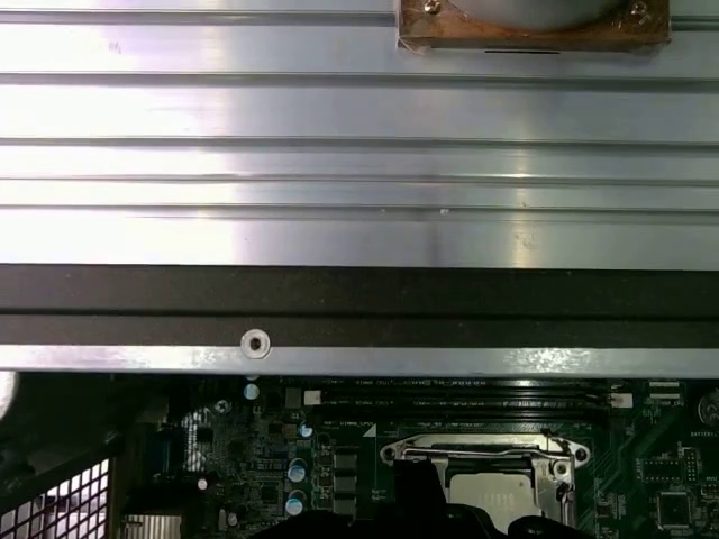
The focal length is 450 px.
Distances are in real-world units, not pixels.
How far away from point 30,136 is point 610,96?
344mm

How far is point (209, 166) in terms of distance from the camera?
0.26m

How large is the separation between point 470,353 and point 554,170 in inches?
8.77

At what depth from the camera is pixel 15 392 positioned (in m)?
0.08

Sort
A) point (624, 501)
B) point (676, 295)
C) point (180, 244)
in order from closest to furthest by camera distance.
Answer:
point (676, 295) < point (624, 501) < point (180, 244)

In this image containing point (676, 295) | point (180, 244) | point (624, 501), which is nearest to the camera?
point (676, 295)

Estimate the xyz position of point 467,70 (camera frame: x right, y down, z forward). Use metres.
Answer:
(0.064, -0.122, 0.263)

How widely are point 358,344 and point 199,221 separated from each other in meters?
0.21

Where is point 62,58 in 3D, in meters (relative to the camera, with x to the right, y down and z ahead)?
(-0.176, -0.128, 0.260)

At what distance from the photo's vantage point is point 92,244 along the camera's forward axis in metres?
0.25

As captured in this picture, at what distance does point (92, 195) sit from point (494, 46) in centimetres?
25.3

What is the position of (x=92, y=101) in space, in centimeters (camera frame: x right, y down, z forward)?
(-15.8, -10.2, 25.9)

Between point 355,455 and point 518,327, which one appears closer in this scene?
point 518,327

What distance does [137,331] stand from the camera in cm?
7.6

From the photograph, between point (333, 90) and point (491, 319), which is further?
point (333, 90)

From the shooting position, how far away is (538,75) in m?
0.26

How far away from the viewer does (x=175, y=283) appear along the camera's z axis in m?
0.07

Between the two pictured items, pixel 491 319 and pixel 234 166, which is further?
pixel 234 166

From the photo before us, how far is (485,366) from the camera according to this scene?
7.5 centimetres

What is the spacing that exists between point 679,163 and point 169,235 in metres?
0.30

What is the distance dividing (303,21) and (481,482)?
27.1 centimetres

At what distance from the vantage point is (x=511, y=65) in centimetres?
26.4

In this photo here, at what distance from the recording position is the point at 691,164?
0.866 feet
